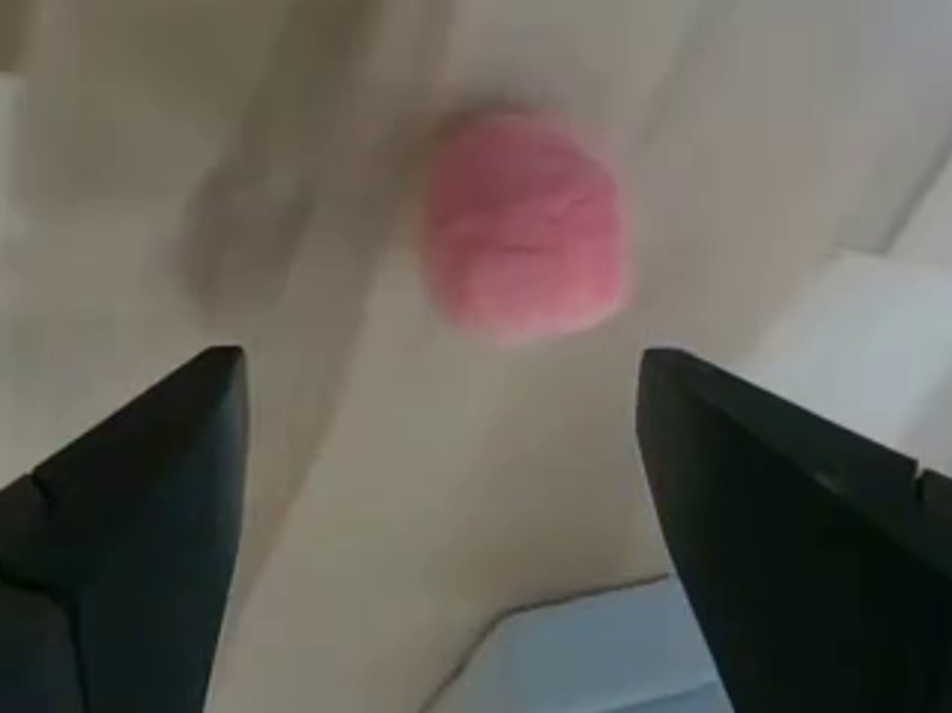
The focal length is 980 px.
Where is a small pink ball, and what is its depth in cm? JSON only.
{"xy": [529, 225], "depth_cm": 13.4}
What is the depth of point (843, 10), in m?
0.14
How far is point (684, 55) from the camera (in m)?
0.14
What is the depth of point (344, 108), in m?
0.14
